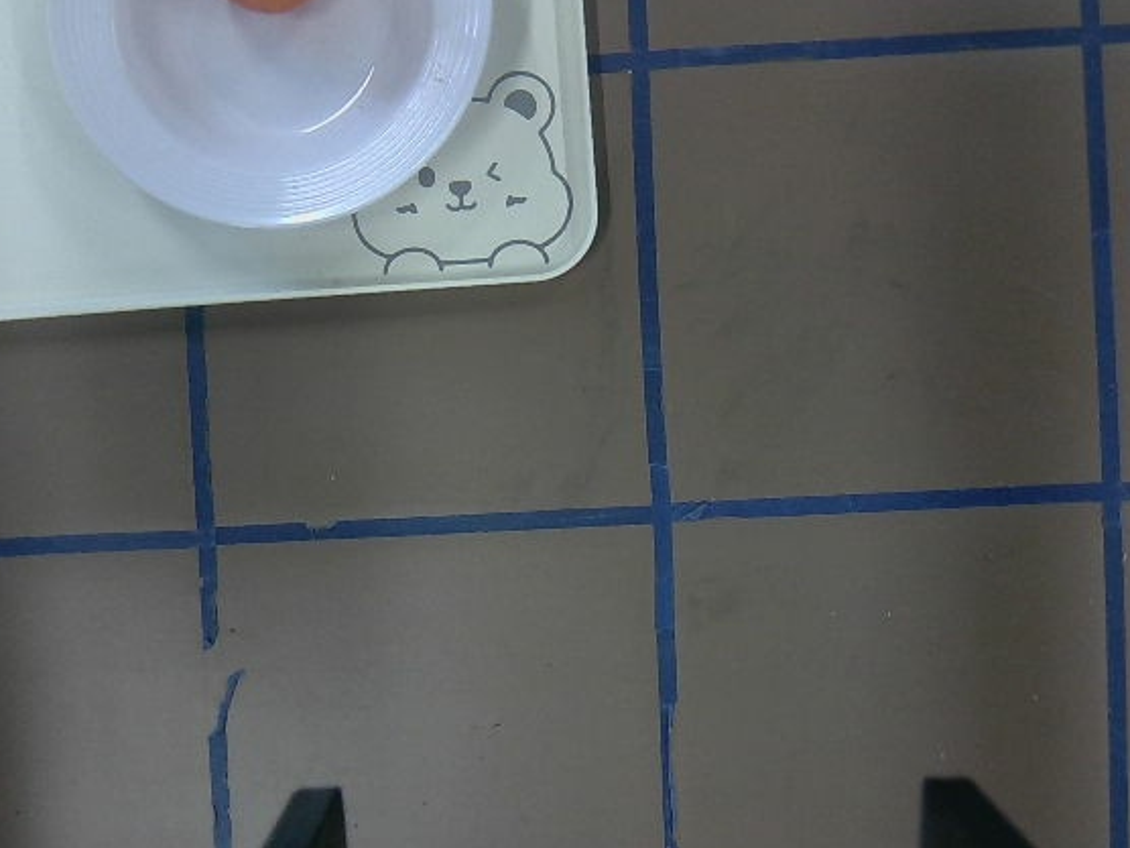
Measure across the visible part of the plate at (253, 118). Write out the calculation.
Physical size ≈ 20.6 cm
Opposite edges: (68, 101), (468, 101)
Size in the image = 468 - 68 = 400 px
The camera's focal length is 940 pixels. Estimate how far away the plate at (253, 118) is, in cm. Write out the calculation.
Depth = focal length · physical size / size in the image = 940 · 20.6 / 400 = 48.4 cm
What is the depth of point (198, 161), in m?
0.499
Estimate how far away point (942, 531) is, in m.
0.502
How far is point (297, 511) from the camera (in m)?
0.504
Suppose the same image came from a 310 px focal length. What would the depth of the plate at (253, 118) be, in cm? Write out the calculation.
Depth = focal length · physical size / size in the image = 310 · 20.6 / 400 = 16.0 cm
